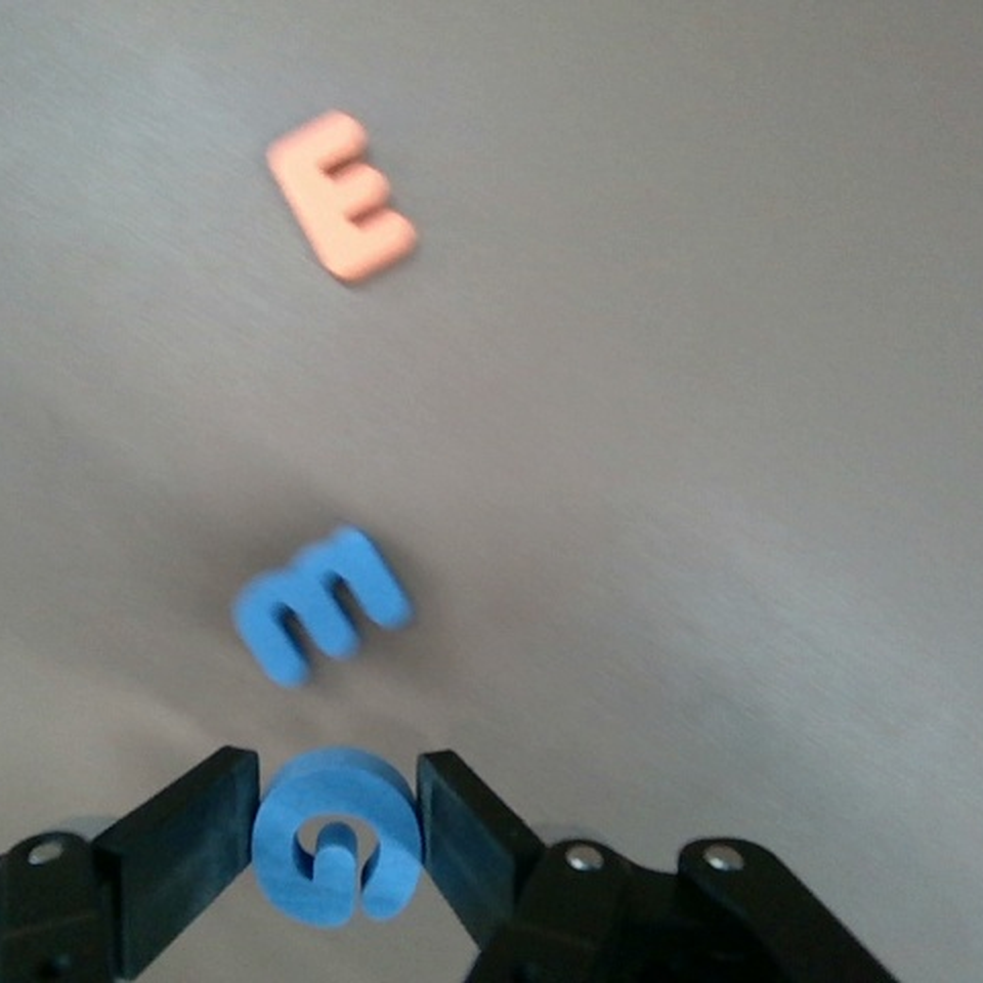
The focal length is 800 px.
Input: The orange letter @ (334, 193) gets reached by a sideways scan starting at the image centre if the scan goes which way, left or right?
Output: left
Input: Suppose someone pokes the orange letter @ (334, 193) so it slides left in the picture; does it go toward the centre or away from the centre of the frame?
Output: away from the centre
